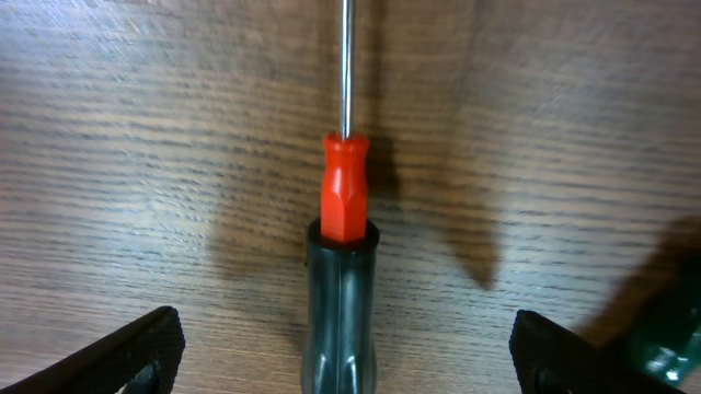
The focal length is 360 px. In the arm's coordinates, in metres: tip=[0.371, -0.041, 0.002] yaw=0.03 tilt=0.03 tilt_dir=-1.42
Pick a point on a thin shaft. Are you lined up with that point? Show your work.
Thin shaft: at (348, 69)
Spot straight below the gripper: (346, 326)
Error right in the picture ≈ 0.001 m
Error up in the picture ≈ 0.063 m
Picture right, in the arm's axes = (cos(yaw), sin(yaw)) = (cos(0.03), sin(0.03)) = (1.000, 0.030)
Picture up, in the arm's axes = (-sin(yaw), cos(yaw)) = (-0.030, 1.000)
Move = error right * picture right + error up * picture up = 0.001 * (1.000, 0.030) + 0.063 * (-0.030, 1.000) = (-0.001, 0.063) m
New position = tip + move = (0.371, -0.041) + (-0.001, 0.063) = (0.370, 0.022) m
Length of the move = sqrt((-0.001)^2 + 0.063^2) = 0.063 m
Lined up (within 0.02 m)? 0.063 >= 0.02, so no
